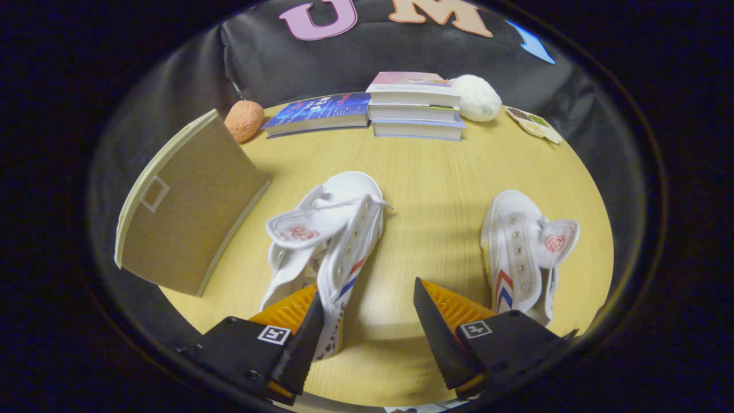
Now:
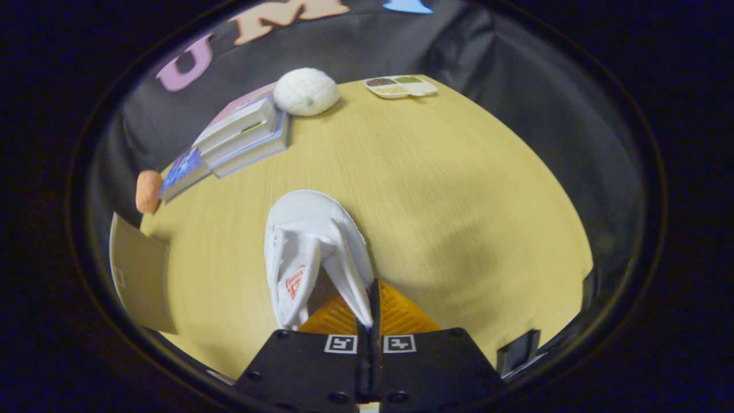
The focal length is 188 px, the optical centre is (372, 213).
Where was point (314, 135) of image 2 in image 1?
[482, 139]
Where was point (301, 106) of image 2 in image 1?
[475, 110]
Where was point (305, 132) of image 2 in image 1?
[472, 133]
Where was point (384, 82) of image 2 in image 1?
[523, 116]
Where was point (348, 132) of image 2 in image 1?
[511, 150]
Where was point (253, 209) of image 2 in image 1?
[439, 182]
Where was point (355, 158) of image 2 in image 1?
[523, 175]
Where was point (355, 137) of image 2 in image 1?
[517, 158]
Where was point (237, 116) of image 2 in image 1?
[425, 88]
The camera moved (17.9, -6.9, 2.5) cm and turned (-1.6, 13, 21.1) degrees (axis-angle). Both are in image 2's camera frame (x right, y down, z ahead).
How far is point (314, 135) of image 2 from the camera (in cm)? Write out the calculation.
Same point in image 1: (482, 139)
Lens distortion: too large to triangulate
Depth by eye: about 30.4 cm
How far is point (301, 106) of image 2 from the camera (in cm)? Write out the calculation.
Same point in image 1: (475, 110)
Lens distortion: too large to triangulate
Depth by eye: about 28.7 cm
